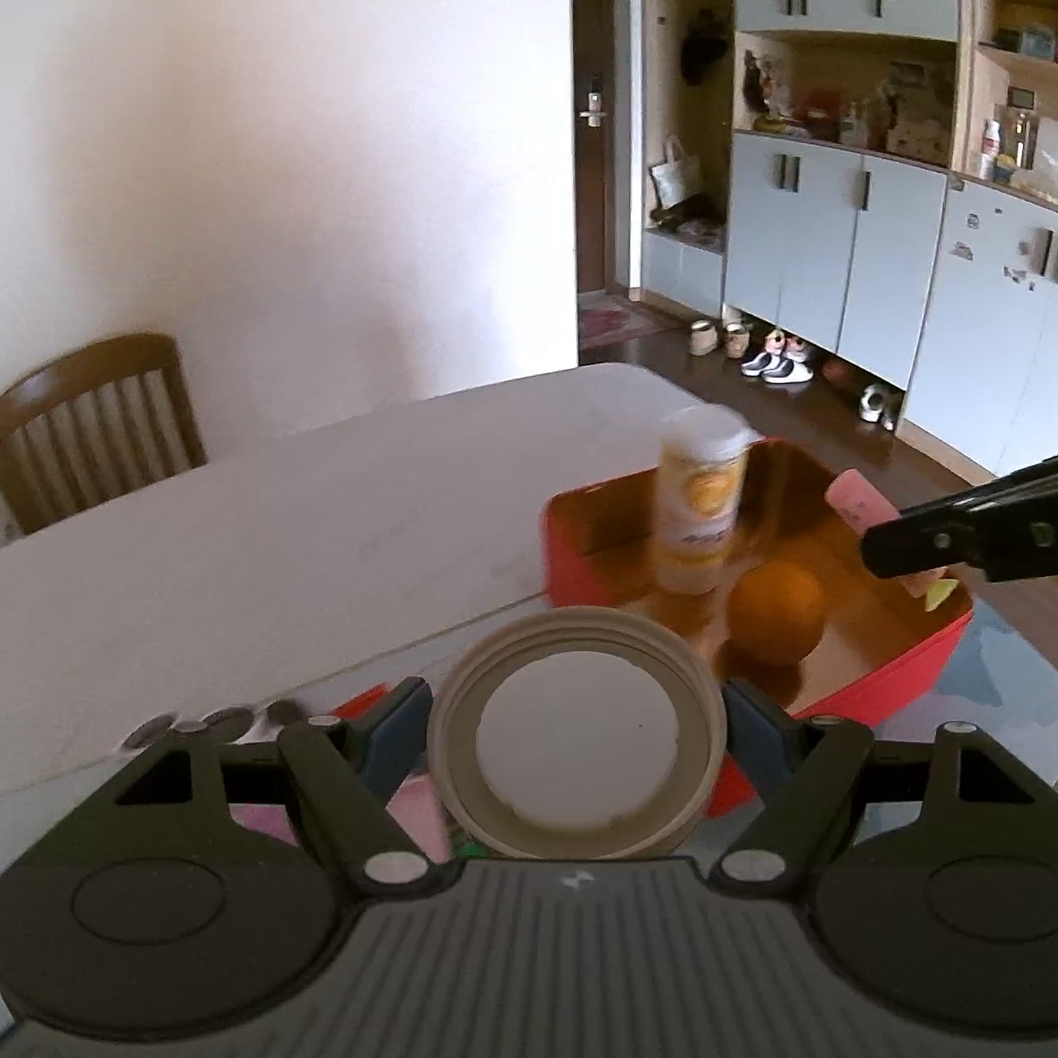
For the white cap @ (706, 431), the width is 4.8 centimeters.
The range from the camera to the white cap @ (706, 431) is 30.5 centimeters.
